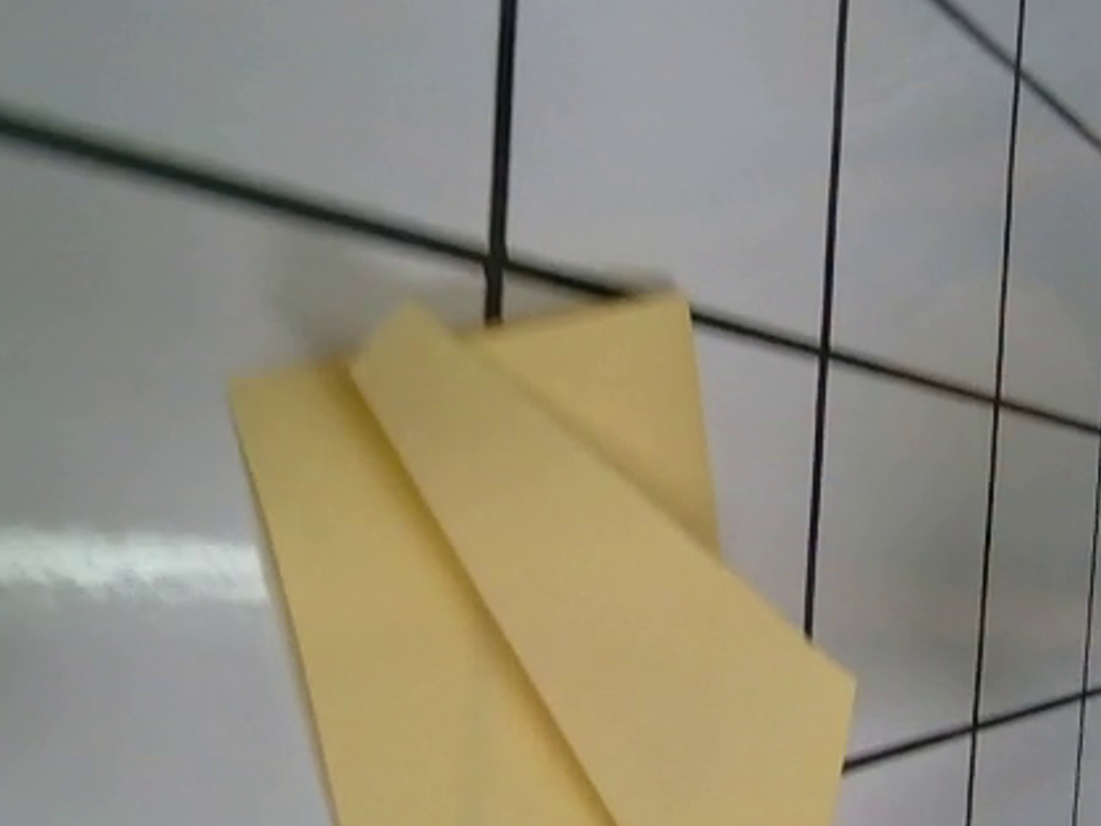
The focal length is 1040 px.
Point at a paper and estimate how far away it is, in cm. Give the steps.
Location: (575, 730)
Opposite edges: (326, 770), (812, 649)
Apparent size = √((812 − 326)² + (770 − 649)²) = 501 px
Physical size ≈ 8.2 cm
Depth = focal length × physical size / apparent size = 1040 × 8.2 / 501 = 17.0 cm
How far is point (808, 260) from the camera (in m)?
0.234
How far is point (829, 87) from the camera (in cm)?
23.5
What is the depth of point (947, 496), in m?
0.294
